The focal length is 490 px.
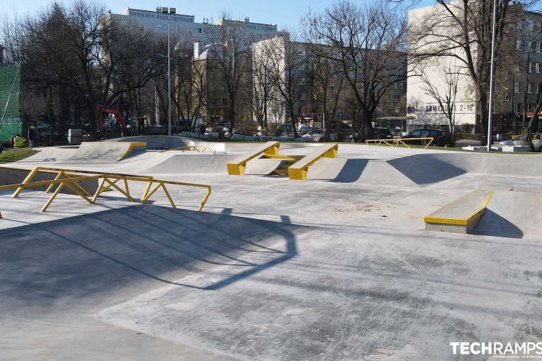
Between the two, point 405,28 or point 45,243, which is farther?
point 405,28

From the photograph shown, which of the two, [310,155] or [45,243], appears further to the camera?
[310,155]

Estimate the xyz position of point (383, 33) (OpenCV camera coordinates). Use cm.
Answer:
(865, -1131, 3781)

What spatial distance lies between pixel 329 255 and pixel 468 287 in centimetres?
235

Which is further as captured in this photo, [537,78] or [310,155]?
[537,78]

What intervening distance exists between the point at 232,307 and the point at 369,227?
16.8 ft

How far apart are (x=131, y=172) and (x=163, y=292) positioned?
15.6 meters

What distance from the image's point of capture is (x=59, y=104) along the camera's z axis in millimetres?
50234

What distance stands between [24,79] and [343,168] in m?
30.9

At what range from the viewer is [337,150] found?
2226 centimetres

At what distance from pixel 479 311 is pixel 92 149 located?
2374 centimetres

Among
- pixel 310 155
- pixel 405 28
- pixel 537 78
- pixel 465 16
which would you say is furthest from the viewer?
pixel 537 78

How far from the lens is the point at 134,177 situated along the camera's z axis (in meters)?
10.3

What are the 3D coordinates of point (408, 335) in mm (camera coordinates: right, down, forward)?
(1390, 1568, 5007)

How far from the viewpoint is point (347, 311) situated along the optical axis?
5694mm

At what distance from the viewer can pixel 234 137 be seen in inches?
1736

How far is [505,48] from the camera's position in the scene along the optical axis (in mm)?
30979

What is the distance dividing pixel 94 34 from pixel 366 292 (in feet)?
125

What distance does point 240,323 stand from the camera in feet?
17.7

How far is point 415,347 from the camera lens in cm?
474

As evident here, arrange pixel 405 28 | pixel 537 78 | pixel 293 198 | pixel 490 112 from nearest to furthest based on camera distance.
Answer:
pixel 293 198 → pixel 490 112 → pixel 405 28 → pixel 537 78

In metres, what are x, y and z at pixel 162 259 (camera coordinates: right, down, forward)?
(-1.74, 1.26, 7.87)

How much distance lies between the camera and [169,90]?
40.8 metres
